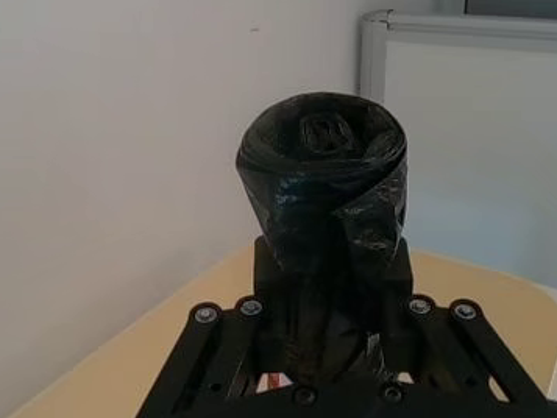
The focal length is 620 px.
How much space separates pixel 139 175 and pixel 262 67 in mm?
160

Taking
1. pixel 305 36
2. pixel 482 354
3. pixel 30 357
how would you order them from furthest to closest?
pixel 305 36
pixel 30 357
pixel 482 354

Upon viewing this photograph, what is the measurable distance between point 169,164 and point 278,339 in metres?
0.353

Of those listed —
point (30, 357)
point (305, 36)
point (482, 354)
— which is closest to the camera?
point (482, 354)

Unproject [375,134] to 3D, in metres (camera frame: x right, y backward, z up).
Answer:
(0.026, -0.161, 0.020)

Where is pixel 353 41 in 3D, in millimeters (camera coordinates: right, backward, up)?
(85, -688, 190)

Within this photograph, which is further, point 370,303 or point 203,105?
point 203,105

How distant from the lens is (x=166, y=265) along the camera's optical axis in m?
0.534

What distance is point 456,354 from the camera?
0.483ft

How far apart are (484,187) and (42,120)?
1.623 feet

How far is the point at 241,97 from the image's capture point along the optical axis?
54.6 cm

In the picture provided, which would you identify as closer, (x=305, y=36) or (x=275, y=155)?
(x=275, y=155)

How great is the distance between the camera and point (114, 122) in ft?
1.449

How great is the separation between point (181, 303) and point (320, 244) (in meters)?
0.337

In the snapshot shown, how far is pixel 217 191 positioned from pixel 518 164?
13.61 inches

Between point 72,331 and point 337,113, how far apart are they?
35.9cm

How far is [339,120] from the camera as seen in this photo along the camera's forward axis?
16.2cm

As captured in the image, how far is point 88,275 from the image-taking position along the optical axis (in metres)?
0.462

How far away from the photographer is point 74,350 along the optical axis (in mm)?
465

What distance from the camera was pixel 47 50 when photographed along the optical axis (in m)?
0.381

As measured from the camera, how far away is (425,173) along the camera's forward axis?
2.401ft

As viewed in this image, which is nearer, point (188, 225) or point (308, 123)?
point (308, 123)

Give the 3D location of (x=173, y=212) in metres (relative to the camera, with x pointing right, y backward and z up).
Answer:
(-0.086, -0.520, -0.003)
